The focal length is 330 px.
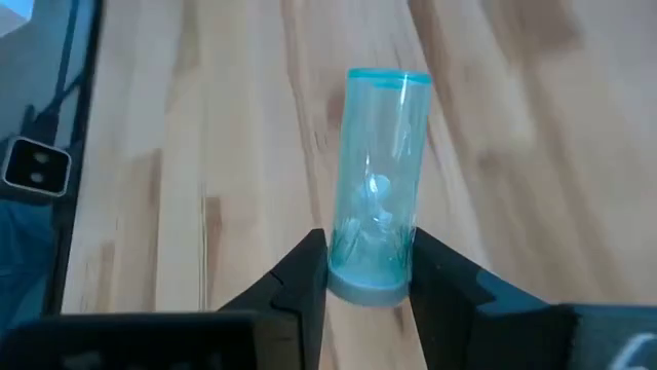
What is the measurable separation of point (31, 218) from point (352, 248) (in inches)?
13.84

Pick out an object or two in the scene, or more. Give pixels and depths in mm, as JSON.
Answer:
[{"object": "teal bottle", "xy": [379, 185], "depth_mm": 90}]

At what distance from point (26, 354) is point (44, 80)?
0.430 m

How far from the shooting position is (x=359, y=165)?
0.091m

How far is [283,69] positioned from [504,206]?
0.185 meters

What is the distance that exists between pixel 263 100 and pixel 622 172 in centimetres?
22.8

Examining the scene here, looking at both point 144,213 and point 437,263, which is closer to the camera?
point 437,263

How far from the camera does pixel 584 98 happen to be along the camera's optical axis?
0.181m

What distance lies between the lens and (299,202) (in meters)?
0.220

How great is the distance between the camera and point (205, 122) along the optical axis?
0.887ft

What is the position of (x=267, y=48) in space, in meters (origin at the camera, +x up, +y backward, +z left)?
(0.112, -0.273, 0.056)

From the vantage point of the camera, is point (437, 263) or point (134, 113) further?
point (134, 113)

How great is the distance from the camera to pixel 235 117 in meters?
0.261

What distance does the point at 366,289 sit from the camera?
0.290ft

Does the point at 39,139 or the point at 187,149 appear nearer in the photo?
the point at 187,149

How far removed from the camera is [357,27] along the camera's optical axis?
0.248m

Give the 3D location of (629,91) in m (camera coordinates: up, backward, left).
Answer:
(0.049, -0.175, -0.156)

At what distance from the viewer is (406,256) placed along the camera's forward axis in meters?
0.091
